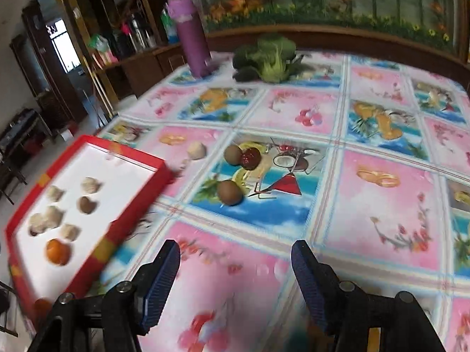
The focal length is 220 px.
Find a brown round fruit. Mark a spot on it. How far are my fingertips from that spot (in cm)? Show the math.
Where the fingertips would meet: pixel (237, 247), depth ≈ 12.9 cm
Brown round fruit: pixel (229, 192), depth ≈ 20.7 cm
Ahead = object depth − fingertip depth = 20.7 − 12.9 = 7.8 cm
Right of the fingertips ≈ -0.7 cm
Down from the fingertips ≈ -3.1 cm
Distance = √(ahead² + right² + down²) = √(7.8² + (-0.7)² + (-3.1)²) = 8.4 cm
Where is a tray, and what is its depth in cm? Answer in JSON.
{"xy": [133, 176], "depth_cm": 27.3}
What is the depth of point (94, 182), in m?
0.26
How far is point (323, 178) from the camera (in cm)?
21.3
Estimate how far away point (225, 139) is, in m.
0.29
